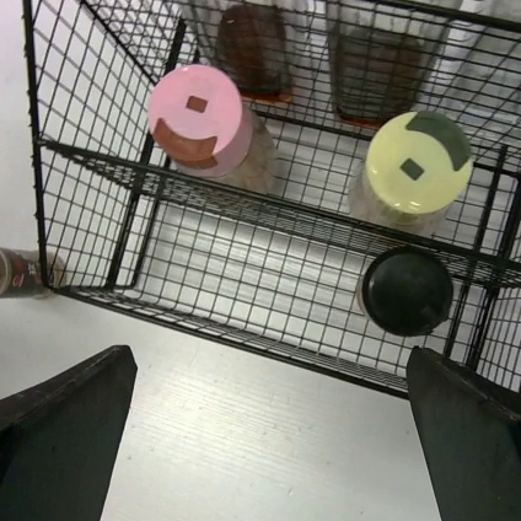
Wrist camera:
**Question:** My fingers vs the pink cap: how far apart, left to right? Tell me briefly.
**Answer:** Should be 3.3 cm left.

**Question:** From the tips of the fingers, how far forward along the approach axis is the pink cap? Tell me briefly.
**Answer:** Around 12.7 cm forward.

